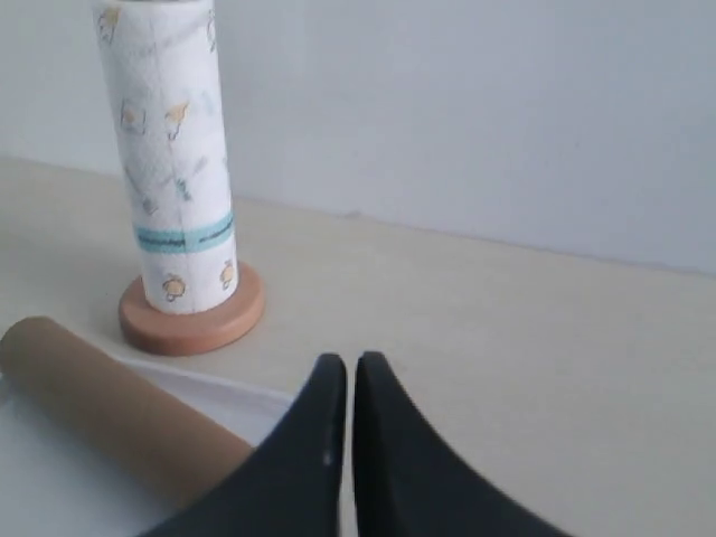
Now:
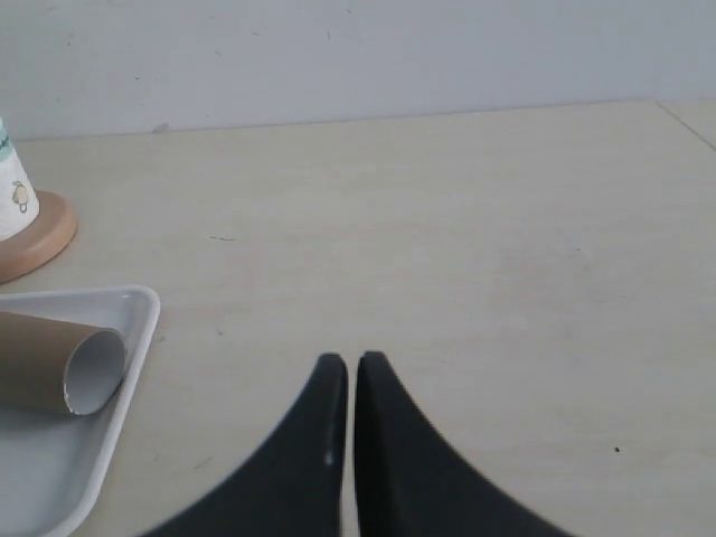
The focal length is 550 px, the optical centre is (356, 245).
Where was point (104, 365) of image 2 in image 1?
hidden
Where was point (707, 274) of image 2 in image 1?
out of view
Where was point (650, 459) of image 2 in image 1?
out of view
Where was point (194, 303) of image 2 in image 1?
hidden
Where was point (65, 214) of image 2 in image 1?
[257, 295]
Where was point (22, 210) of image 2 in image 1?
[224, 287]
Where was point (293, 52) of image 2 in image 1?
[503, 173]
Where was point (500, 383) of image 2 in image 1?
out of view
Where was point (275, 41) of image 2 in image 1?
[487, 161]
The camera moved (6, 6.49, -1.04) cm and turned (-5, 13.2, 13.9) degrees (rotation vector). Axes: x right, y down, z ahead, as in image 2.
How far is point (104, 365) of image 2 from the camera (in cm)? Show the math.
Same point in image 1: hidden, so can't triangulate
Estimated depth: about 34.3 cm
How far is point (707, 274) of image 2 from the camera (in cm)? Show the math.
Same point in image 1: out of view, so can't triangulate
Estimated depth: about 40.1 cm
